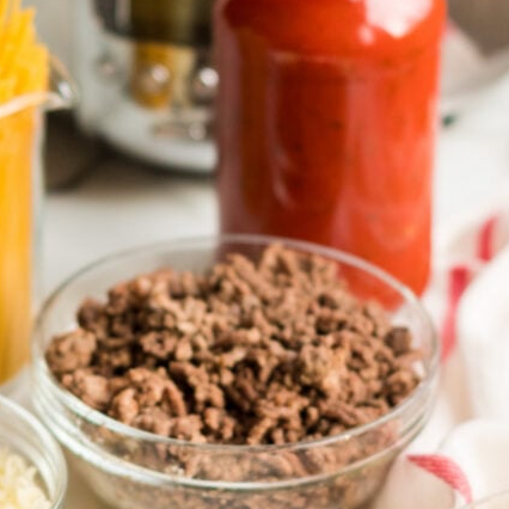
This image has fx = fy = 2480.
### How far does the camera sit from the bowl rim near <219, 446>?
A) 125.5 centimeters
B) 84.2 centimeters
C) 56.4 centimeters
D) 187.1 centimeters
B

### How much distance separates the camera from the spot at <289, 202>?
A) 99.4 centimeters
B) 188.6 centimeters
A

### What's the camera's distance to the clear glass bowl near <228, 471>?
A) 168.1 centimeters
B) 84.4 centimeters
B

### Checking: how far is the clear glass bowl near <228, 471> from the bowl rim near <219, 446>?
1.0 centimeters.

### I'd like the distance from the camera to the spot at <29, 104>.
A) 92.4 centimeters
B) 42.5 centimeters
A

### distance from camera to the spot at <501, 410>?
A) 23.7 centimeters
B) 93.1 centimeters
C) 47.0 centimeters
B

